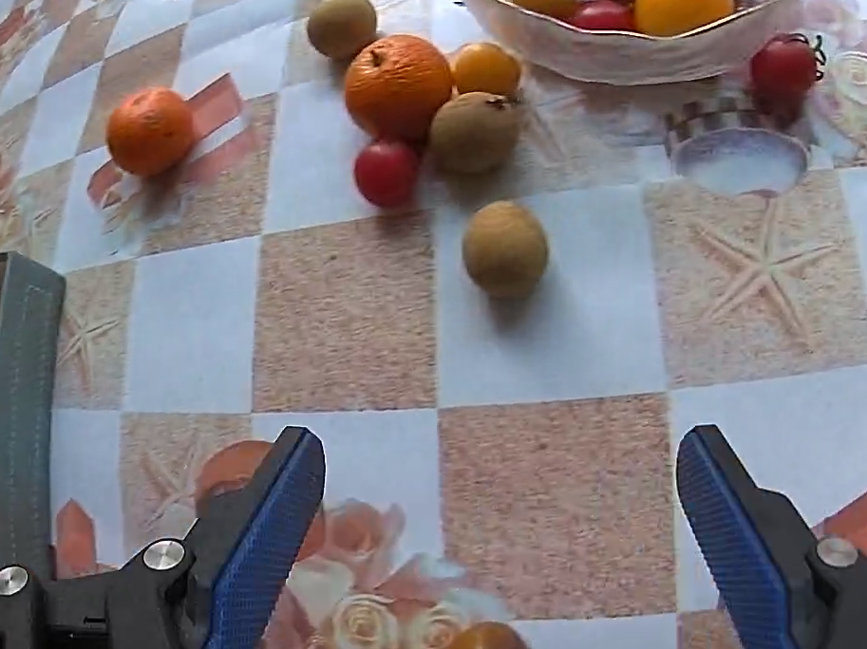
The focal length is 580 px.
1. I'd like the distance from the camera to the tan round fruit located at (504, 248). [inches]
about 6.1 inches
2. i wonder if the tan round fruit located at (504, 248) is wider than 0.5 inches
yes
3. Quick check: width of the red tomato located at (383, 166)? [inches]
about 0.8 inches
